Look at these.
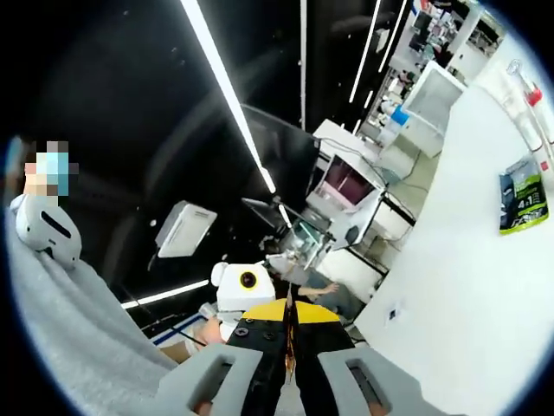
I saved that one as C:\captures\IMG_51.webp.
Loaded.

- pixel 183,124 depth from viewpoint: 1.63 meters
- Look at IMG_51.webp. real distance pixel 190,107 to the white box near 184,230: 1.65 meters
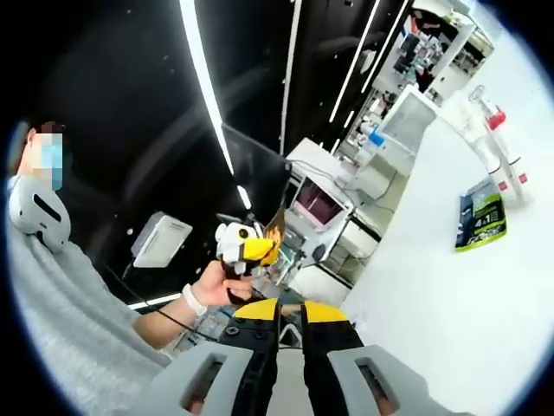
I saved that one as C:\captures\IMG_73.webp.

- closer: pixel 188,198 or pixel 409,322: Pixel 409,322
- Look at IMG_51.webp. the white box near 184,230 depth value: 2.32 meters
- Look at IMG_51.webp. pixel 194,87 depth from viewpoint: 1.39 meters
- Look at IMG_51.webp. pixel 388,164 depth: 3.09 meters
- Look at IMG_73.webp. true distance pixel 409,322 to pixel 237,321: 0.30 meters
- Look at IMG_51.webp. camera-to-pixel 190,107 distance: 1.54 meters
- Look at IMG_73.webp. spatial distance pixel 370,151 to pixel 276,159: 2.75 meters
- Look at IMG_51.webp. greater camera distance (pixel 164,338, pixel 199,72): Pixel 164,338
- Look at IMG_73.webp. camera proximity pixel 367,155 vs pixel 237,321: Pixel 237,321
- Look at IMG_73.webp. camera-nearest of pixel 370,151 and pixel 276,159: Pixel 276,159
